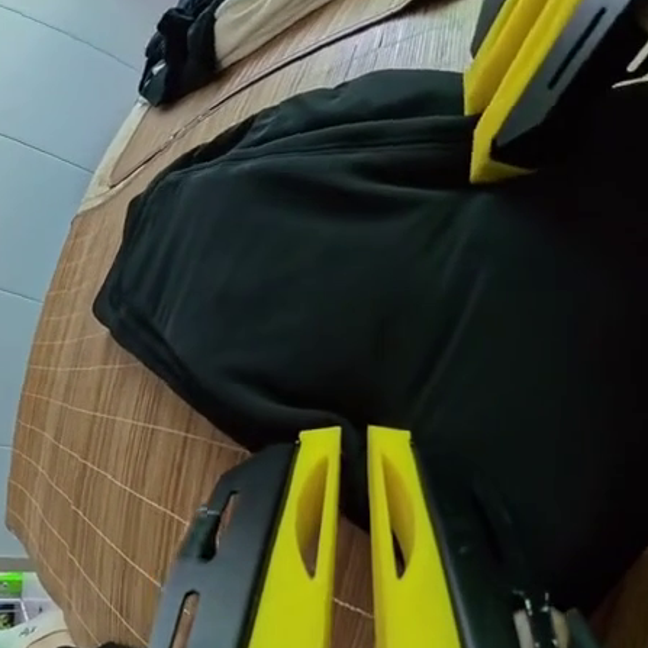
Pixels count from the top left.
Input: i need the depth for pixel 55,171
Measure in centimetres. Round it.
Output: 145 centimetres
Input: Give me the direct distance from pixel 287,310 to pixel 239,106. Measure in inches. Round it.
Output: 16 inches
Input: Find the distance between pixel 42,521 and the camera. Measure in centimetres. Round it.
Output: 58 centimetres
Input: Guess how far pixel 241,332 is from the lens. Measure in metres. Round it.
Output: 0.24 metres
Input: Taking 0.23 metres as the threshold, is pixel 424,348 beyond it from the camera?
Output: nope
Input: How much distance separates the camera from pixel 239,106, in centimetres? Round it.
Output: 51 centimetres
